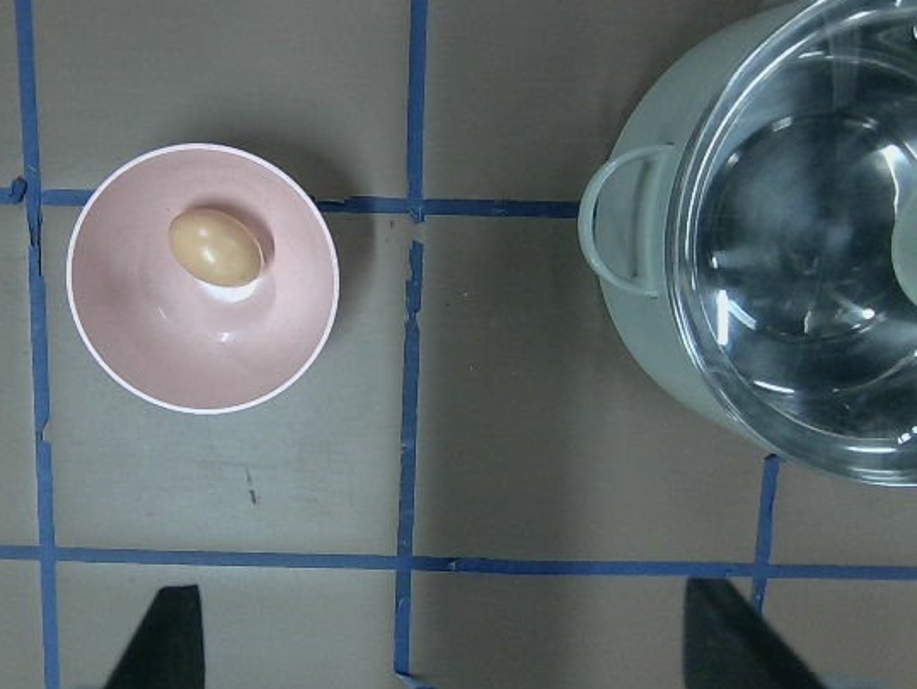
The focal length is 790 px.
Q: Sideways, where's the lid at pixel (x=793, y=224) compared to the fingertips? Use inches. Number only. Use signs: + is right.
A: 8.8
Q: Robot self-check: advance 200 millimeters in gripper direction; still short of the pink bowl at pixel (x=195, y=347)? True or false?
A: true
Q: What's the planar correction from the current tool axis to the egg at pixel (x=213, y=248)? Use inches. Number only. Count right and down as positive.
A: -4.2, -2.6
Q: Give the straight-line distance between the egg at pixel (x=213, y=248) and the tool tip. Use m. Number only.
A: 0.335
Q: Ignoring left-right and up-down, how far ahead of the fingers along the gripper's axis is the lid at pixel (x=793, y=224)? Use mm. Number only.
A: 294
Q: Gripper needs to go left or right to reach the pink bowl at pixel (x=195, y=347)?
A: left
